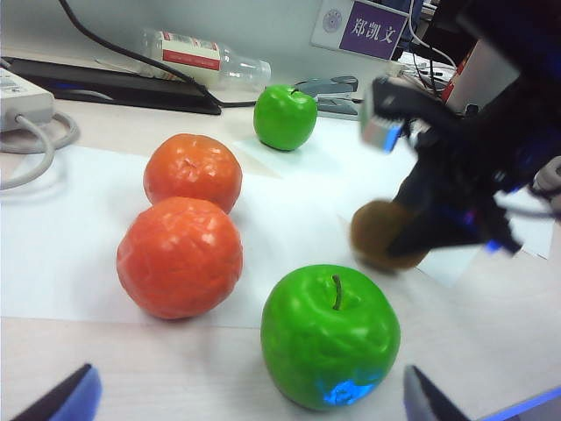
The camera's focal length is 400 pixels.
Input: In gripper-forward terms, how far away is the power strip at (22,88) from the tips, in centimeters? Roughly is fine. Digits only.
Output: 31
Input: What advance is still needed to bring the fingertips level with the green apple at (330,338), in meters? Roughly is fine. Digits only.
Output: 0.08
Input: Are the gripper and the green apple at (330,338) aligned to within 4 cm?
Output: no
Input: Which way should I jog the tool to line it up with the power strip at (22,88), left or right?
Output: left
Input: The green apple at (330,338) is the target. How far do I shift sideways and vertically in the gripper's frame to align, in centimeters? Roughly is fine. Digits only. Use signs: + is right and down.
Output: (3, 8)
